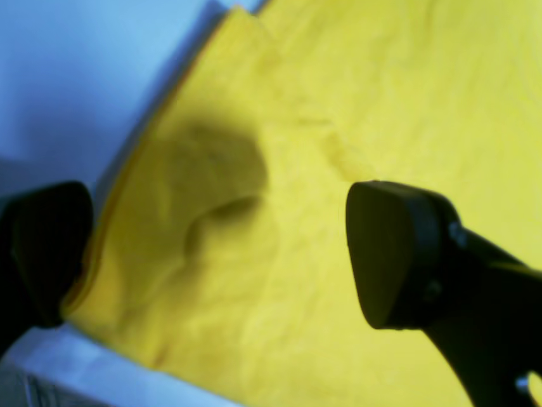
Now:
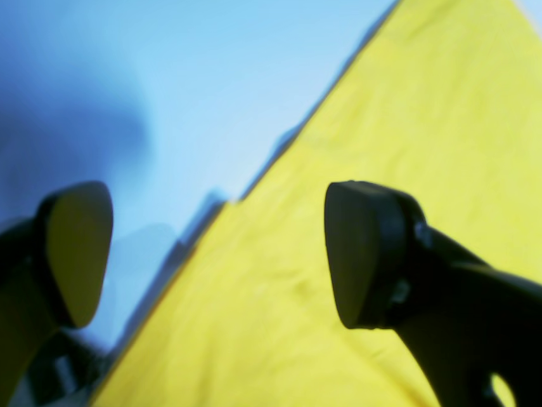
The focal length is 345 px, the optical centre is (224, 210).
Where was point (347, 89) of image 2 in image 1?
out of view
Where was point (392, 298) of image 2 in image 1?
on the gripper
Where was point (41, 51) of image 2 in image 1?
out of view
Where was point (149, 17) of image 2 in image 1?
out of view
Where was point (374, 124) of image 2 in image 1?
out of view
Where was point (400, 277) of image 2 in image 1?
on the gripper
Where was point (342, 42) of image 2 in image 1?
out of view
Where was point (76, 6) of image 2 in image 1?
out of view
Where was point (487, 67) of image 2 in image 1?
out of view
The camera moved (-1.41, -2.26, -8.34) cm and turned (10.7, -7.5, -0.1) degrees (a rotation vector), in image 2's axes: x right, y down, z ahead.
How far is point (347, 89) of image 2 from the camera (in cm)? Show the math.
Match in image 1: out of view, so can't triangulate
Depth ≈ 23.2 cm
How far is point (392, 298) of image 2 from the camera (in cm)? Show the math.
Match in image 1: it moves with the camera, so can't triangulate
Depth ≈ 7.5 cm
